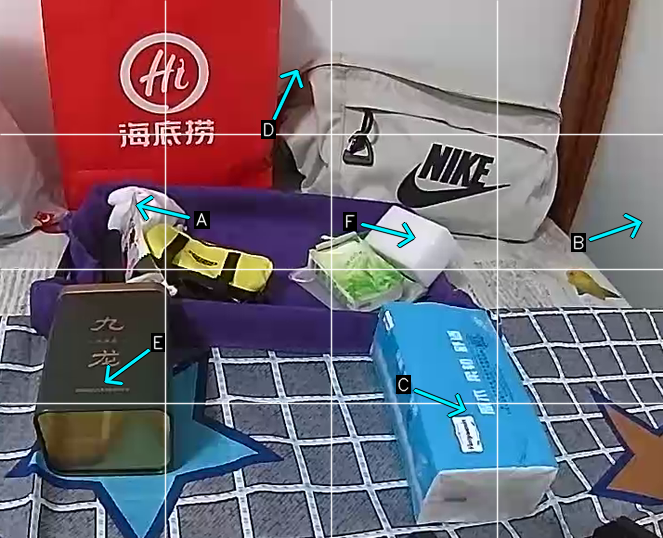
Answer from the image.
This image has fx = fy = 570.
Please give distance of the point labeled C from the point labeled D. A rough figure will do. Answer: 46 cm
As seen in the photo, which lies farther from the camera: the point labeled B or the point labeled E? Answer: the point labeled B
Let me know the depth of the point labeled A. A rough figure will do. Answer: 48 cm
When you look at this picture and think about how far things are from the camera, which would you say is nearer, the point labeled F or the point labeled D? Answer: the point labeled F
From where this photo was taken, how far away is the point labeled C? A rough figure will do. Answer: 34 cm
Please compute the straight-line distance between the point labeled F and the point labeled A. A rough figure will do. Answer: 24 cm
